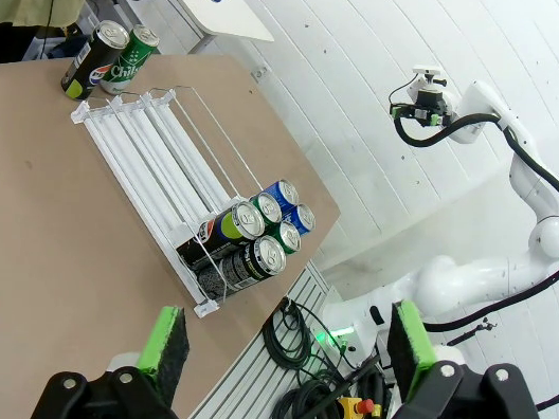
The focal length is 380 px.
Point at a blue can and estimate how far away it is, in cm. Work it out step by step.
Position in the image: (301, 215)
Endpoints: (292, 209), (311, 229)
Size in pixels = √((311 − 292)² + (229 − 209)²) = 28 px
True size ≈ 4.7 cm
Depth = focal length × true size ÷ size in pixels = 380 × 4.7 ÷ 28 = 63.8 cm
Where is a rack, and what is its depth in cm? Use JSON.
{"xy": [176, 193], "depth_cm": 64.6}
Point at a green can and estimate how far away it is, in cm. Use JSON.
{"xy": [143, 42], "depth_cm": 56.8}
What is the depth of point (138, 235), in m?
0.554
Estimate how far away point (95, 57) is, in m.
0.528
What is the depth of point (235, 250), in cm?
52.3
